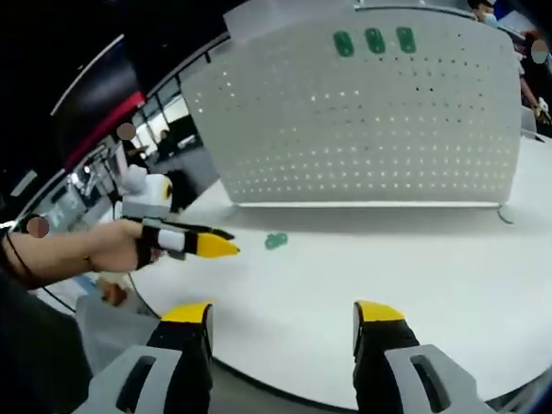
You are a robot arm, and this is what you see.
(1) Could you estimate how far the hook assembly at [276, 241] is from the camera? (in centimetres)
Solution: 37.5 cm
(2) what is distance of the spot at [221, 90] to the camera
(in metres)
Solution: 0.355 m
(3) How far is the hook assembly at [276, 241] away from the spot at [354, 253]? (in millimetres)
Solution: 147 mm
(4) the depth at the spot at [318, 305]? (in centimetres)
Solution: 25.3 cm
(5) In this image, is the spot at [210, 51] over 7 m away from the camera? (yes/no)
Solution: no
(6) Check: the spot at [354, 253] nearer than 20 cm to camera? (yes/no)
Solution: no
